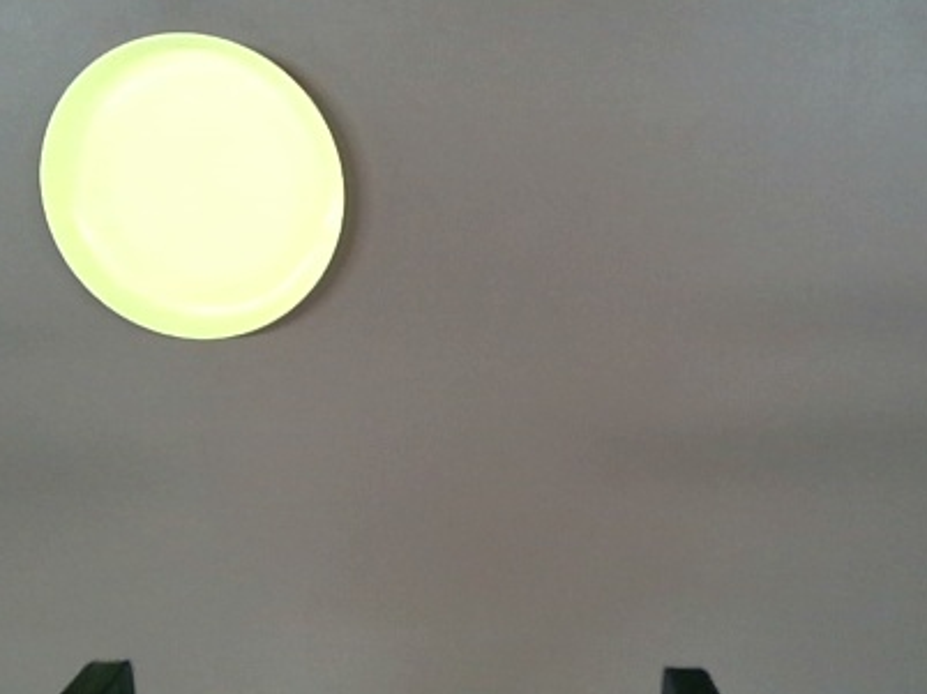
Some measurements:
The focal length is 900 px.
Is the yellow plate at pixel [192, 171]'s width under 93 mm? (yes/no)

no

